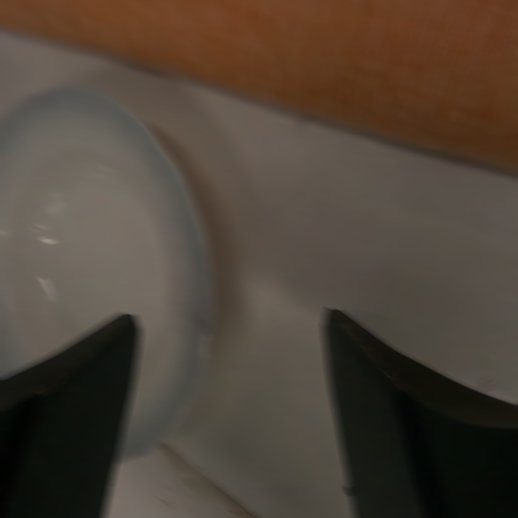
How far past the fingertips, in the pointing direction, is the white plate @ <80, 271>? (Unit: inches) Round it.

About 3 inches, forward only.

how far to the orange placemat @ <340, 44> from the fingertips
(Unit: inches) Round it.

4 inches in a straight line.

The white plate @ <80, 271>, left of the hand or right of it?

Left, judging by the image.

